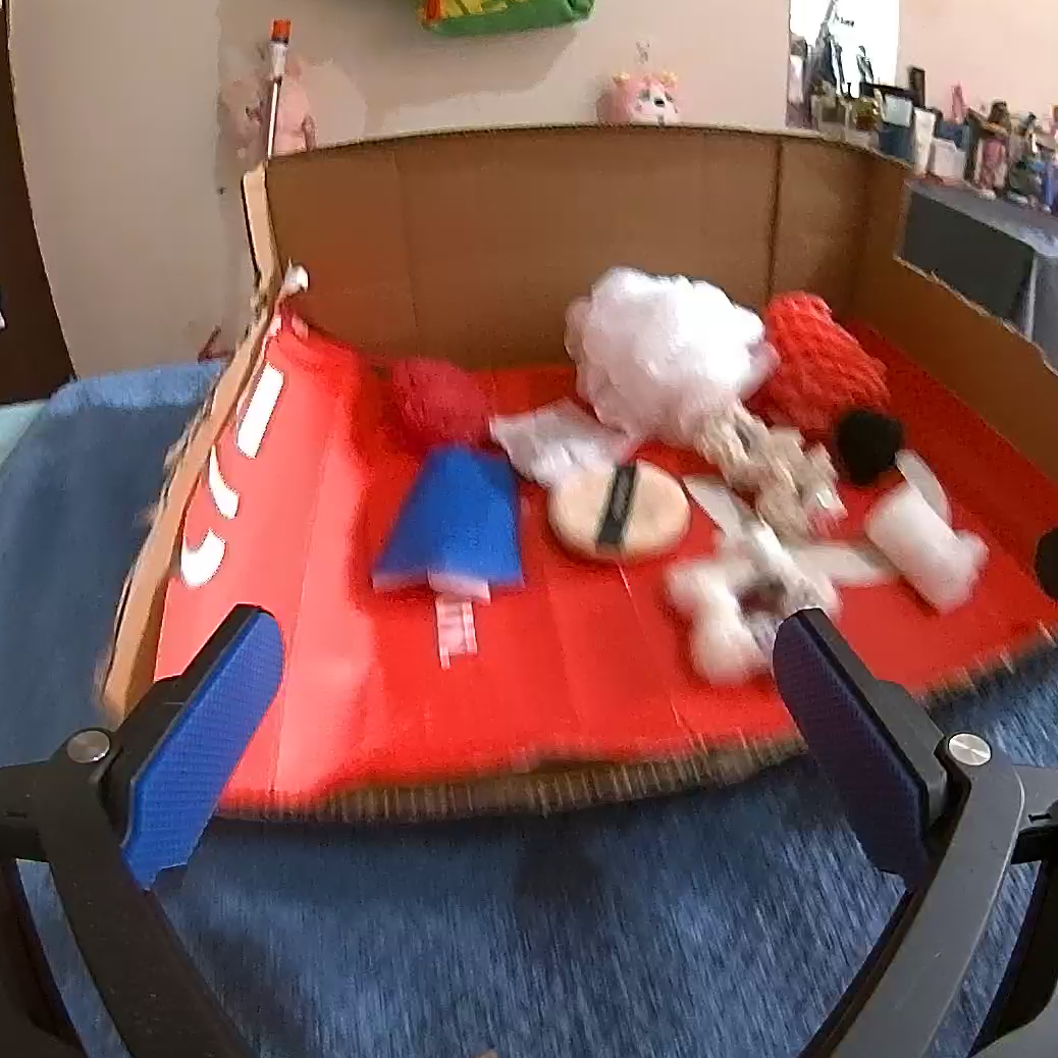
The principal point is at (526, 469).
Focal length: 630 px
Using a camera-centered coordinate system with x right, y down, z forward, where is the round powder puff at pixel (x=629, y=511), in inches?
(1.6, 1.1, 9.2)
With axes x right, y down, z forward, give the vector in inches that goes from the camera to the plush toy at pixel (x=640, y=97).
(8.7, -25.5, 41.7)
